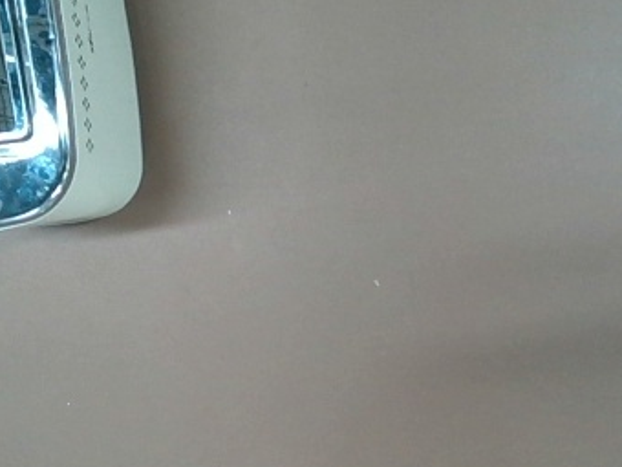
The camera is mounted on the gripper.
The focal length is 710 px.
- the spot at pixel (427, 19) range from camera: 0.595m
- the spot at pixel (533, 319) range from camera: 0.604m
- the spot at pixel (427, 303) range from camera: 0.607m
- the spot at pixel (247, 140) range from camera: 0.607m
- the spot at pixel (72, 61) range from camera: 0.457m
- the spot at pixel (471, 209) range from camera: 0.601m
